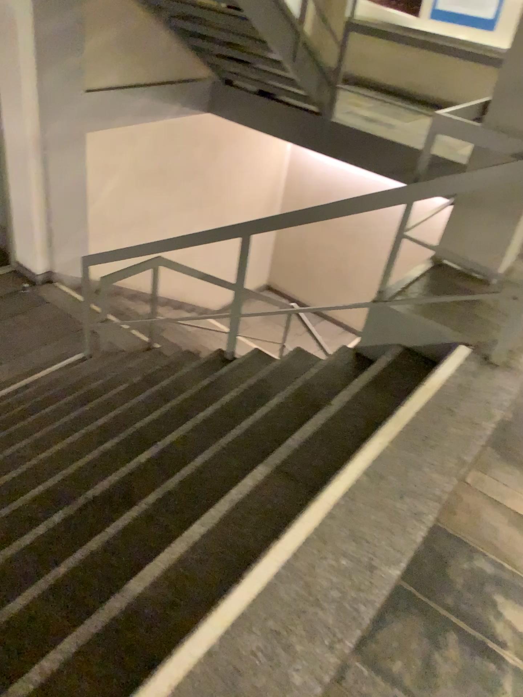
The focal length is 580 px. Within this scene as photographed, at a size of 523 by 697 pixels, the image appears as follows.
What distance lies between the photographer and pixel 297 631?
145cm

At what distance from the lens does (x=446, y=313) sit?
2.98 m

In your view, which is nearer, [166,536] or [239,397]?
[166,536]

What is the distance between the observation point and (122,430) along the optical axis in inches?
114

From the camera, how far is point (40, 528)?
217 centimetres

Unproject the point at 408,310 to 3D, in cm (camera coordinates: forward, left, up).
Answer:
(297, -77, 16)

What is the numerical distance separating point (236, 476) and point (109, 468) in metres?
0.67

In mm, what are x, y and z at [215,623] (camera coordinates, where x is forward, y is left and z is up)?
(1434, 113, -704)

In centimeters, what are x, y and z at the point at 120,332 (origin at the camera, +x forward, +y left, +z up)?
(477, 117, 7)

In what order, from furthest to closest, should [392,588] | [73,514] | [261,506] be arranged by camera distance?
[73,514]
[261,506]
[392,588]

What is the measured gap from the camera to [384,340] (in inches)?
114

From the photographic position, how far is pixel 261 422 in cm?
258

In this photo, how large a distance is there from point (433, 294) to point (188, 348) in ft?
5.93

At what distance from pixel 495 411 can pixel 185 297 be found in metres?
3.20

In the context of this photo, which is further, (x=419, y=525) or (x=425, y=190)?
(x=425, y=190)

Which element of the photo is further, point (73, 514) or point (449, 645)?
point (73, 514)

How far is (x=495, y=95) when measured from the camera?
9.63 ft

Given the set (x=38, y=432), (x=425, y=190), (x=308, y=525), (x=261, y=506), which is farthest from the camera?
(x=38, y=432)

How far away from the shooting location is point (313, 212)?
2.92 metres

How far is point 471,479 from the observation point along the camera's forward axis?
1.99 meters

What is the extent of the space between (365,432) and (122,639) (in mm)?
1163

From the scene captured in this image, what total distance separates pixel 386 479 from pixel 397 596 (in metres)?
0.44

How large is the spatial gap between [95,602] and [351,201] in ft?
6.84
